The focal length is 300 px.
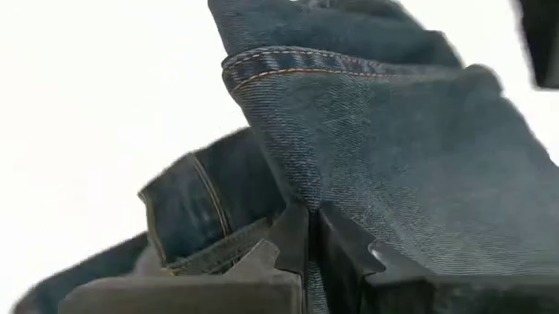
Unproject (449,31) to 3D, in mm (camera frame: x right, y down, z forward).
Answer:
(194, -143, 340)

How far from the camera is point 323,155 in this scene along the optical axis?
0.123m

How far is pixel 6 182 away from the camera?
20.7cm

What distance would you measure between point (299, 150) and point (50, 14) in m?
0.271

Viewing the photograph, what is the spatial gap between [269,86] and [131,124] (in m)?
0.161

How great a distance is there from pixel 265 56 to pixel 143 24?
201 mm

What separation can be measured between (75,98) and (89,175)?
0.066 m

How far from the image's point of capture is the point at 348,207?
0.121 metres

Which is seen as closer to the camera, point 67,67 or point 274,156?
point 274,156

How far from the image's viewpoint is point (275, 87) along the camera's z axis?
0.396 ft

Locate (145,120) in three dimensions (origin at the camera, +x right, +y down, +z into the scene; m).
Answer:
(-0.105, -0.029, 0.239)

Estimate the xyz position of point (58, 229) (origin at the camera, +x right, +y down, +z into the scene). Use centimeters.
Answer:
(-14.9, 4.9, 20.2)

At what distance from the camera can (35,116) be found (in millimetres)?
226

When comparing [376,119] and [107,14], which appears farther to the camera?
[107,14]

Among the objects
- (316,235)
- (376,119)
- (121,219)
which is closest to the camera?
(316,235)

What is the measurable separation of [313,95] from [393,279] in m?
0.090

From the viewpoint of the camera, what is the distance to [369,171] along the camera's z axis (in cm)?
13.7

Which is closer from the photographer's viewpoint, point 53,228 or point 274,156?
point 274,156

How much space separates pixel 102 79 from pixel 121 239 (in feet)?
0.428

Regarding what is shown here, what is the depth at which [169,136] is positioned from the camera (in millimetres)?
238

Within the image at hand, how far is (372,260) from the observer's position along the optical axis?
63mm

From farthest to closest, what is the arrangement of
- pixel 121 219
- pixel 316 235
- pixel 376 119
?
1. pixel 121 219
2. pixel 376 119
3. pixel 316 235

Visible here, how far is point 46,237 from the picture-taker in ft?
0.655
